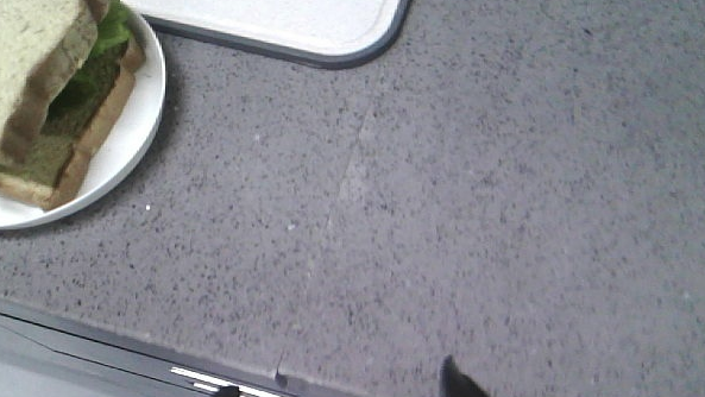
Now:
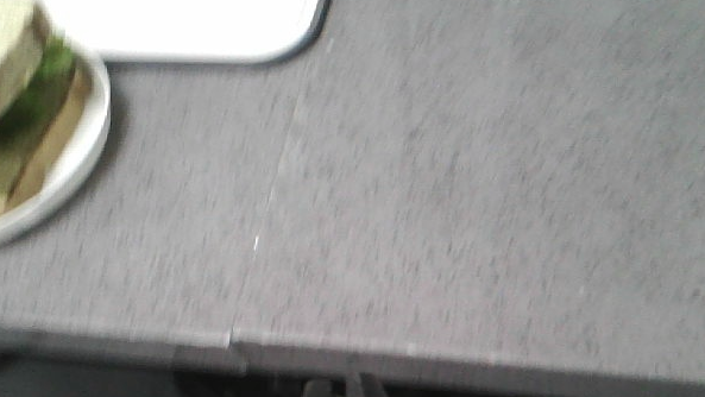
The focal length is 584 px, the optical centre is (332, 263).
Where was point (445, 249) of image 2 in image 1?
[501, 320]
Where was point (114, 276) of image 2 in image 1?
[161, 286]
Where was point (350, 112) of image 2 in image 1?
[421, 140]
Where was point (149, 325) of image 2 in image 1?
[194, 348]
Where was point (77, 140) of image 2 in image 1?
[129, 119]
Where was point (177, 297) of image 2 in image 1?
[225, 323]
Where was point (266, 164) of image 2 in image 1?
[328, 186]
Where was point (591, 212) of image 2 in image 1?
[652, 307]
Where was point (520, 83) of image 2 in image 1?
[602, 142]
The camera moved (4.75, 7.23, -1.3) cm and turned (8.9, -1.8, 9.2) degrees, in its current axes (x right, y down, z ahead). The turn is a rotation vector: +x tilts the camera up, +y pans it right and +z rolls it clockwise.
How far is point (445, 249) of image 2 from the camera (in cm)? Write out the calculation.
Match in image 1: (501, 320)
Lens distortion: small
Corrected for the turn = (501, 320) rotated by (-8.9, 1.8, -9.2) degrees = (540, 384)
Parallax in y = 384 - 249 = 135 px
Pixels from centre = 384 - 263 = 121 px
Depth = (focal length · move down - pixels from centre · move ahead) / parallax = (584 · 7.23 - 121 · (-1.3)) / 135 = (4222.32 - (-157.3)) / 135 = 4379.62 / 135 = 32.4 cm
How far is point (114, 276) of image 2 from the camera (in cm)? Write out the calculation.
Match in image 1: (161, 286)
Lens distortion: small
Corrected for the turn = (161, 286) rotated by (-8.9, 1.8, -9.2) degrees = (190, 403)
Parallax in y = 403 - 276 = 127 px
Pixels from centre = 403 - 263 = 140 px
Depth = (focal length · move down - pixels from centre · move ahead) / parallax = (584 · 7.23 - 140 · (-1.3)) / 127 = (4222.32 - (-182)) / 127 = 4404.32 / 127 = 34.7 cm
